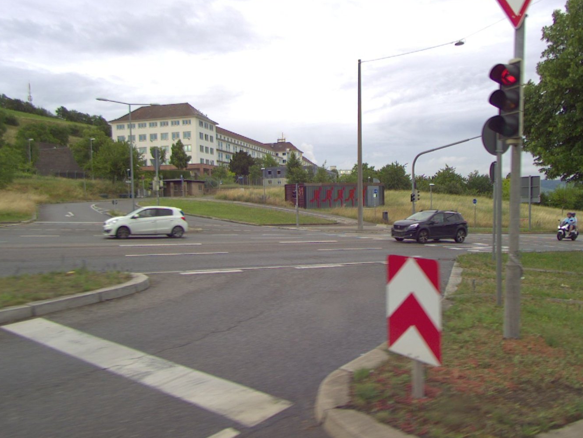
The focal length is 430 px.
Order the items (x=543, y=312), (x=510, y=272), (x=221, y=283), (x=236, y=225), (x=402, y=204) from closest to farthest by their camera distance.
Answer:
(x=510, y=272)
(x=543, y=312)
(x=221, y=283)
(x=236, y=225)
(x=402, y=204)

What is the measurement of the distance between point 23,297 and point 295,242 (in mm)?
11240

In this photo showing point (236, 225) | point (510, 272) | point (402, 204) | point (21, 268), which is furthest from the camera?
point (402, 204)

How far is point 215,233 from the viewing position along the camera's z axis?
70.9ft

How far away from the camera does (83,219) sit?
1093 inches

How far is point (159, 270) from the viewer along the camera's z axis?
9.53 meters

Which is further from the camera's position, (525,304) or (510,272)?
(525,304)

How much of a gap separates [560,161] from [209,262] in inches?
465

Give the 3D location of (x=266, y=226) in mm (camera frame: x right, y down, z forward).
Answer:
(-1703, 481, 29443)

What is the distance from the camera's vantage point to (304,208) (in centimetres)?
4502

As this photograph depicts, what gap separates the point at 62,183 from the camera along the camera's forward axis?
6016cm

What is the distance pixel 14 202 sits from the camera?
32582 mm

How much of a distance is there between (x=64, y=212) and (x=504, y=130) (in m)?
34.7

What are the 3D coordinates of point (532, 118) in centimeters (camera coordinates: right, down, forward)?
(871, -347, 1559)

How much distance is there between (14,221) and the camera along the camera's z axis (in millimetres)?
24556

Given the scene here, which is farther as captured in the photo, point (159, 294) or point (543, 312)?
point (159, 294)

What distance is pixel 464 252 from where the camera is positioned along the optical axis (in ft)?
43.6

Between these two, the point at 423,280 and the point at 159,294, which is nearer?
the point at 423,280

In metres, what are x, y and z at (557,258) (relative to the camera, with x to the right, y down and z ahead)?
(7.71, 1.09, 12.46)

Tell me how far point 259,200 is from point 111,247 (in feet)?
120

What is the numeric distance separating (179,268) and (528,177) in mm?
39423

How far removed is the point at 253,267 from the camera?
10.4m

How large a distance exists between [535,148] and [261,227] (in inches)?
673
